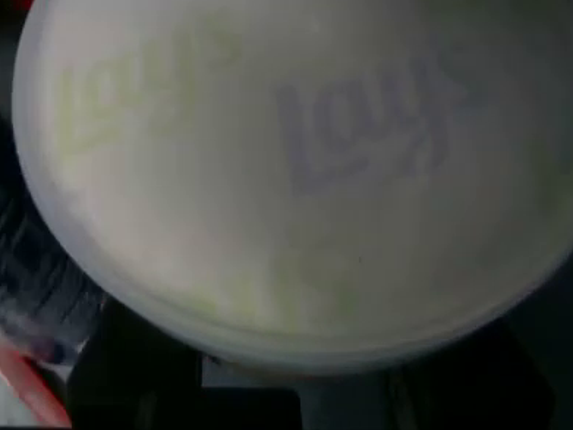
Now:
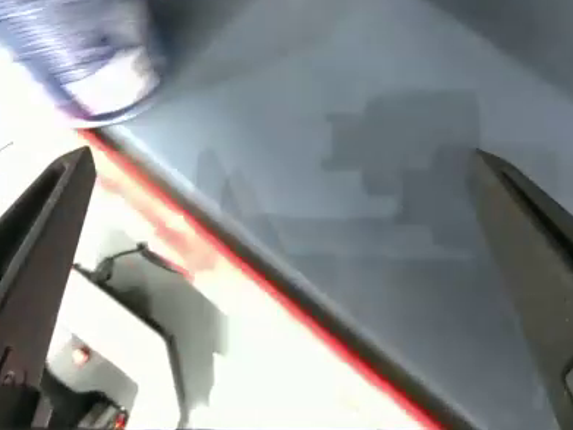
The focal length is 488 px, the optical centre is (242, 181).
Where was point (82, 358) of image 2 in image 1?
out of view
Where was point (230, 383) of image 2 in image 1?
out of view
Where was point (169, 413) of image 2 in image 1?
out of view
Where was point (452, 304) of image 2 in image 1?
out of view
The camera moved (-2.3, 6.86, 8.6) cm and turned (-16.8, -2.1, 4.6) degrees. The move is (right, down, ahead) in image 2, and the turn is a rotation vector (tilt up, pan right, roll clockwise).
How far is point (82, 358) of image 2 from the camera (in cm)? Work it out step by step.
In image 1: out of view, so can't triangulate
Depth ≈ 92.6 cm
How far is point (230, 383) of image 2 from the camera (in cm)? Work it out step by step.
In image 1: out of view, so can't triangulate
Depth ≈ 109.1 cm
